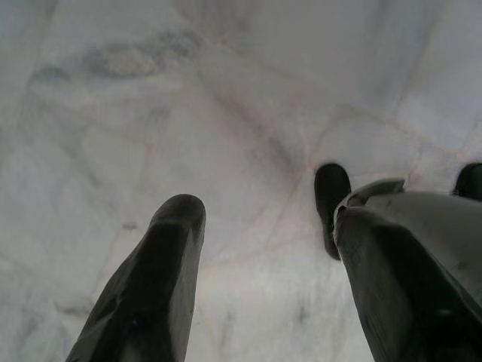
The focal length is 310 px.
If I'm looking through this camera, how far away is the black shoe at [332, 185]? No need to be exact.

about 61cm

